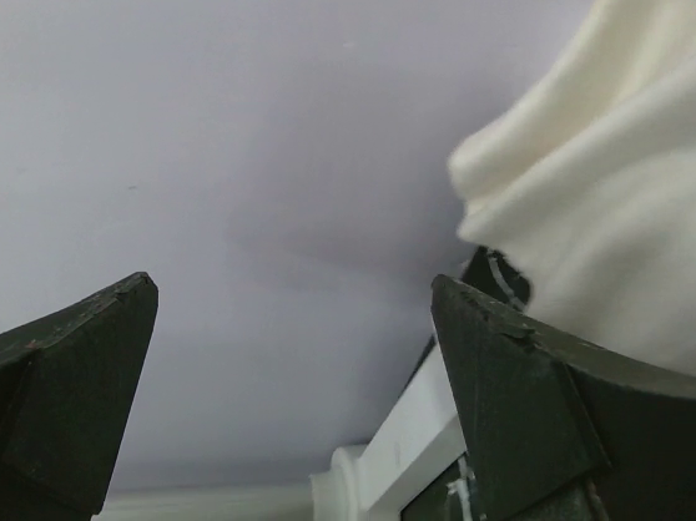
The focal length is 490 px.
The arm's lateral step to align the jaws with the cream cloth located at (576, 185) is 78mm right.
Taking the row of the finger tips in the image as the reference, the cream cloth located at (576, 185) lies above it.
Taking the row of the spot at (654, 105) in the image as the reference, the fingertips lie below it.
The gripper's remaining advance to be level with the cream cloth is 14mm.
